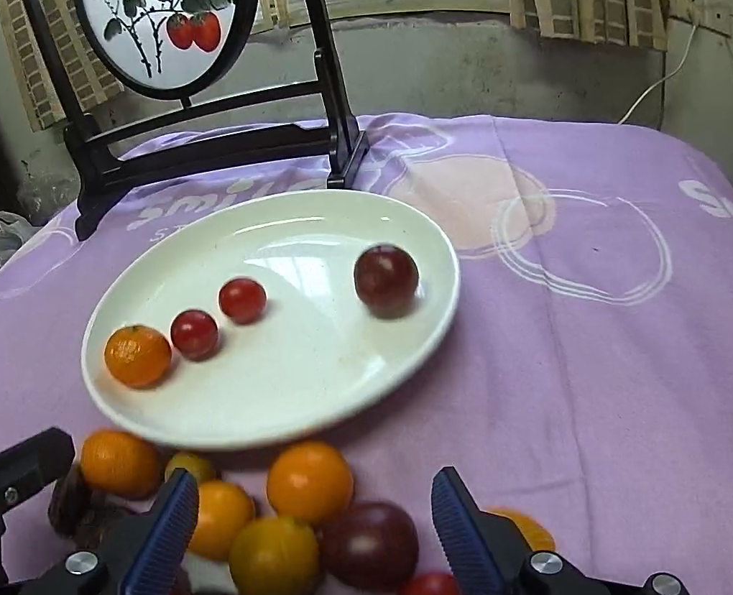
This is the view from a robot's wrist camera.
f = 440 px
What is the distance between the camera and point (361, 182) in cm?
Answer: 43.9
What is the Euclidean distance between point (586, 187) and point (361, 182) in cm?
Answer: 22.1
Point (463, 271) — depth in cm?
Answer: 30.9
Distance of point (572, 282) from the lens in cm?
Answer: 27.8
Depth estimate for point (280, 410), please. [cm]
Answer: 22.9
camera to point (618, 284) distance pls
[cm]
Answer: 27.2
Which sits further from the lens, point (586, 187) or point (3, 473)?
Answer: point (586, 187)
